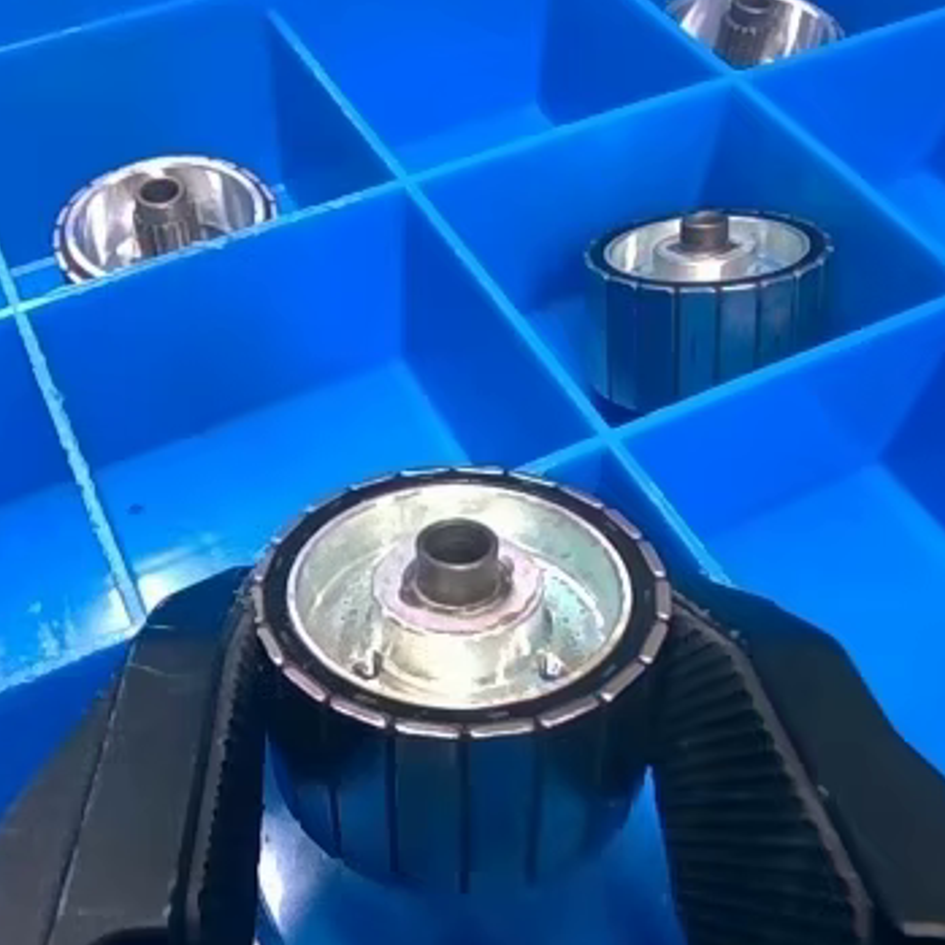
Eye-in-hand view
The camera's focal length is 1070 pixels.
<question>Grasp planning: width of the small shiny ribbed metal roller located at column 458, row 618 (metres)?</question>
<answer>0.031 m.</answer>
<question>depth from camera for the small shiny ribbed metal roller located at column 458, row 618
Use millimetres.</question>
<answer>86 mm.</answer>
